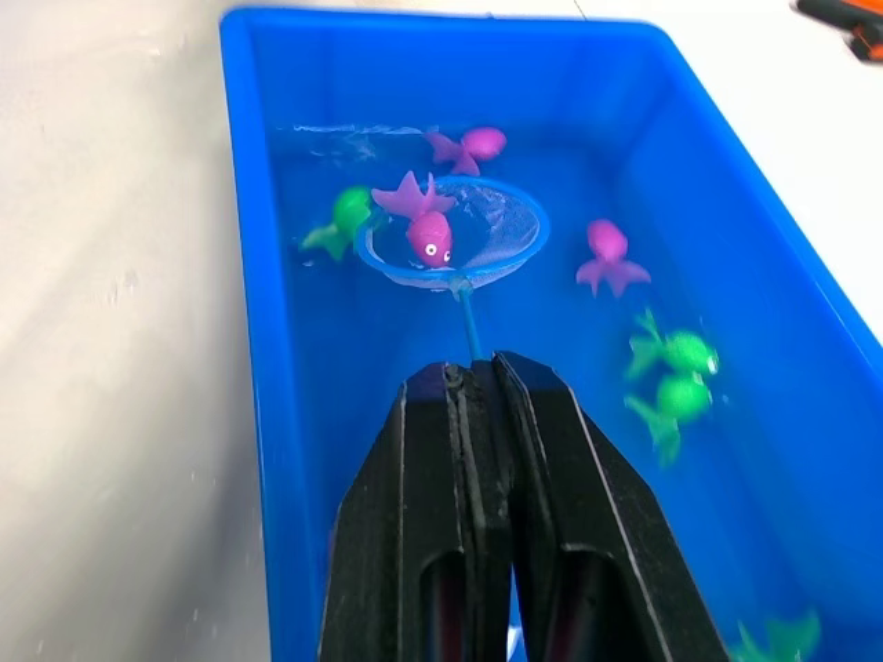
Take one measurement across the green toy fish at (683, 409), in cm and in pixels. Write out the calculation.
Physical size ~ 2.8 cm
Opposite edges: (650, 429), (709, 394)
Size in the image = sqrt((709 - 650)**2 + (429 - 394)**2) = 69 px
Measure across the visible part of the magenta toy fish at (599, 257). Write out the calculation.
Physical size ~ 2.9 cm
Opposite edges: (587, 238), (621, 291)
Size in the image = sqrt((621 - 587)**2 + (291 - 238)**2) = 63 px
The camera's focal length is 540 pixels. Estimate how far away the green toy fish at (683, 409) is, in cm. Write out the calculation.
Depth = focal length * physical size / size in the image = 540 * 2.8 / 69 = 21.9 cm
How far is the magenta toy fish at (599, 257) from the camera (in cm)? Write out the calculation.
Depth = focal length * physical size / size in the image = 540 * 2.9 / 63 = 24.9 cm
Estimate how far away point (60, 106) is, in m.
0.256
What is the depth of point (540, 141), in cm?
27.6
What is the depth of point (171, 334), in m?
0.206
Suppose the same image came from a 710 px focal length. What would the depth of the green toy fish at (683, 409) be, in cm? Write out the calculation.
Depth = focal length * physical size / size in the image = 710 * 2.8 / 69 = 28.8 cm
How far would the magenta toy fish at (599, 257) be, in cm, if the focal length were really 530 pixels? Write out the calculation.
Depth = focal length * physical size / size in the image = 530 * 2.9 / 63 = 24.4 cm
